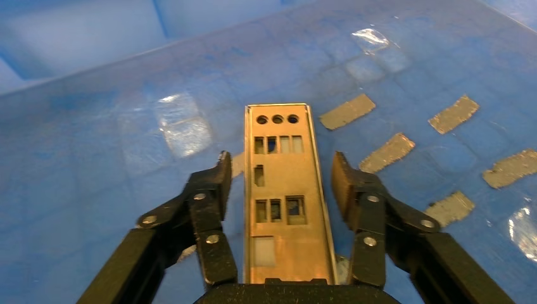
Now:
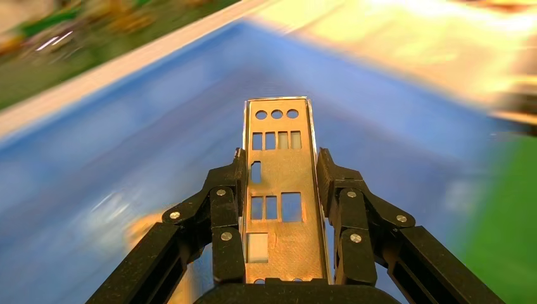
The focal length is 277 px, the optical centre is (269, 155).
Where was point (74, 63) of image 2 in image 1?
out of view
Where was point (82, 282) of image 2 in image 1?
[199, 150]
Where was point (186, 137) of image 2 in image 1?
[345, 27]
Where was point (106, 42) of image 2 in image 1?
out of view
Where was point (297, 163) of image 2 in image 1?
moved
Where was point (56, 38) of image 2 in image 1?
out of view
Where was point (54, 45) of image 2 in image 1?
out of view
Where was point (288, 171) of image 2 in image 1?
moved
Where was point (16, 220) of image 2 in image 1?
[140, 63]
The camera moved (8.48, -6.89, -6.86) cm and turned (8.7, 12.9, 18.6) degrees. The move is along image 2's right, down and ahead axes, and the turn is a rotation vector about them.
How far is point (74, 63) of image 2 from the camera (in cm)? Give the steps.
In image 1: out of view, so can't triangulate
Depth ≈ 197.2 cm
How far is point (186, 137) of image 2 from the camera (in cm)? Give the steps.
In image 1: (345, 27)
Lens distortion: small
Without the rotation = (345, 27) rotated by (-8.7, -12.9, -18.6) degrees = (245, 70)
Shift in y = 70 - 137 = -67 px
Pixels from centre = 70 - 155 = -85 px
Depth = (focal length * move down - pixels from centre * move ahead) / shift = (277 * (-6.89) - (-85) * (-6.86)) / (-67) = (-1908.53 - 583.1) / (-67) = -2491.63 / (-67) = 37.2 cm
